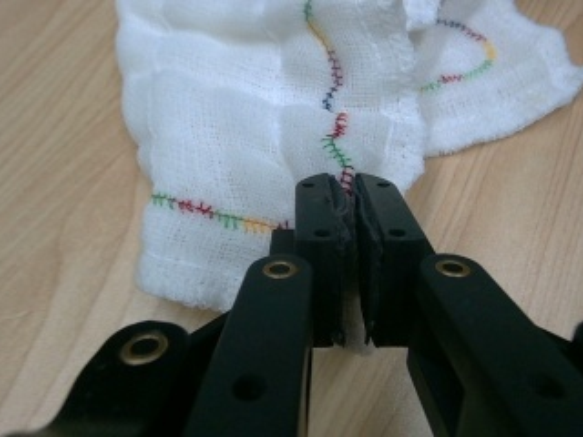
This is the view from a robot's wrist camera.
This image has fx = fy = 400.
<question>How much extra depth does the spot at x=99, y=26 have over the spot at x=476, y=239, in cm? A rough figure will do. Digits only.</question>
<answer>7</answer>
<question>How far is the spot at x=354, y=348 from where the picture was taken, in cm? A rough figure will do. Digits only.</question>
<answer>11</answer>
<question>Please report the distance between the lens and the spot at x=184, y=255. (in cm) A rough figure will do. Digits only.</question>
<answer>11</answer>
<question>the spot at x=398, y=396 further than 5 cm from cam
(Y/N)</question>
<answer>Y</answer>
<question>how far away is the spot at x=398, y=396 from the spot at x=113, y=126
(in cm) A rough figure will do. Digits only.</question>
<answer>14</answer>
